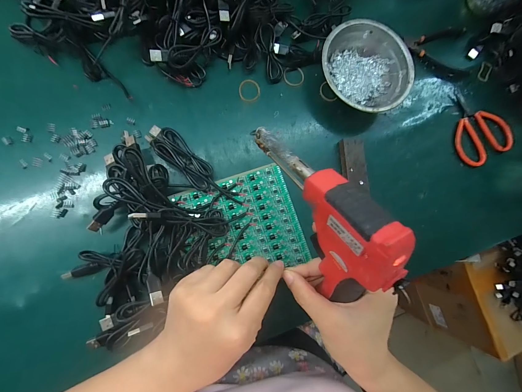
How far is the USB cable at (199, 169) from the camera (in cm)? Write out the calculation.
Opposite edges: (156, 125), (234, 202)
Real size ≈ 13.6 cm
Apparent size = √((234 − 156)² + (202 − 125)²) = 110 px
Focal length ≈ 240 px
Distance = focal length × real size ÷ apparent size = 240 × 13.6 ÷ 110 = 29.7 cm
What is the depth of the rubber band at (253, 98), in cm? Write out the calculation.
Opposite edges: (249, 79), (249, 102)
Real size ≈ 3.2 cm
Apparent size = 102 − 79 = 23 px
Distance = focal length × real size ÷ apparent size = 240 × 3.2 ÷ 23 = 33.4 cm
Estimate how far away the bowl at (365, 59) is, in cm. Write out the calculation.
Opposite edges: (368, 18), (368, 112)
Real size ≈ 13.1 cm
Apparent size = 112 − 18 = 94 px
Distance = focal length × real size ÷ apparent size = 240 × 13.1 ÷ 94 = 33.4 cm
